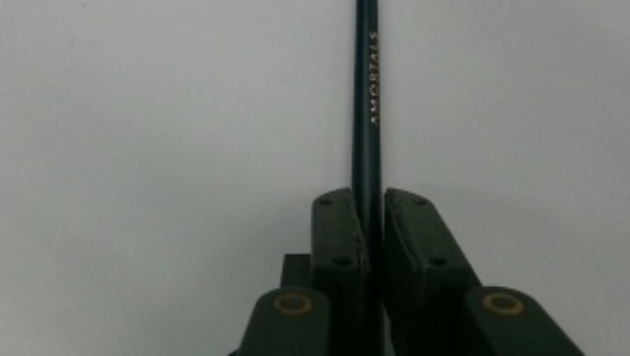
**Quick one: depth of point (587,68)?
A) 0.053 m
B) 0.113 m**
B

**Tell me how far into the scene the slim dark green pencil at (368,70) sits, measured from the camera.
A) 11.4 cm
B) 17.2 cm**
A

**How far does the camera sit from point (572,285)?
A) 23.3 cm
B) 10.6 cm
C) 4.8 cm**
B

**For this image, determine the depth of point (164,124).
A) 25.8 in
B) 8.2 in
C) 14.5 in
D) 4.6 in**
D

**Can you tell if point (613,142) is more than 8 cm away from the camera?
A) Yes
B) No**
A

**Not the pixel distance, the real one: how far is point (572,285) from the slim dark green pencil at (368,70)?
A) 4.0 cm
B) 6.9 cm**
B

